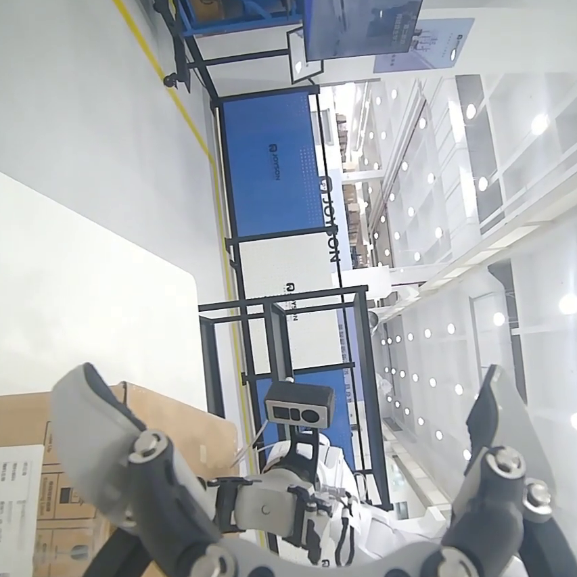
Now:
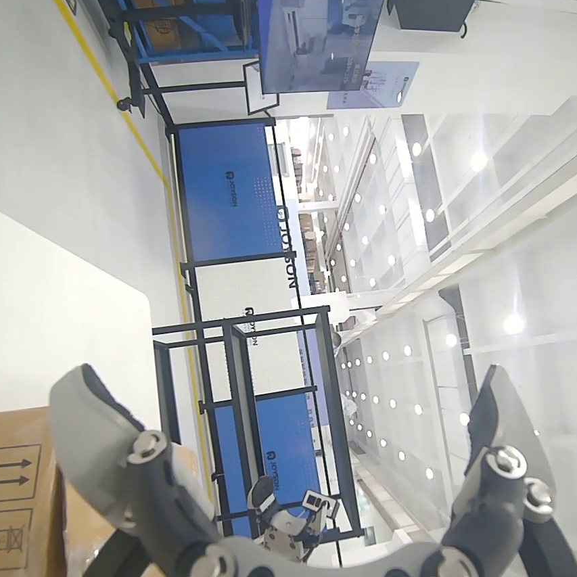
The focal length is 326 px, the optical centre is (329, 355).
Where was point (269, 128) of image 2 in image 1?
[313, 96]
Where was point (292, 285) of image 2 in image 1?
[333, 259]
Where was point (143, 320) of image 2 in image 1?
[189, 298]
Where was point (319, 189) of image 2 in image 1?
[364, 157]
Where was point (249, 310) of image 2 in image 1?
[290, 286]
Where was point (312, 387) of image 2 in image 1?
[350, 364]
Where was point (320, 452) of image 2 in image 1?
[356, 427]
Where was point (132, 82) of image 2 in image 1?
[177, 57]
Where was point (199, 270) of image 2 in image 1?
[242, 245]
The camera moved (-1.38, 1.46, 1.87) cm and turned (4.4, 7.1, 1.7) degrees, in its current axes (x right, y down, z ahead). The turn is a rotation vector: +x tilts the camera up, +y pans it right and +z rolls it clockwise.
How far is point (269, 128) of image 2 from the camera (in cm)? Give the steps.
In image 1: (313, 96)
Lens distortion: too large to triangulate
Estimated depth ≈ 358.7 cm
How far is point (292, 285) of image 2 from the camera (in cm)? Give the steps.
In image 1: (333, 259)
Lens distortion: small
Corrected for the turn = (333, 259) rotated by (-4.4, -7.1, -1.7) degrees = (290, 286)
Disparity in x = 290 − 292 = -2 px, too small to triangulate
Estimated depth ≈ 348.3 cm
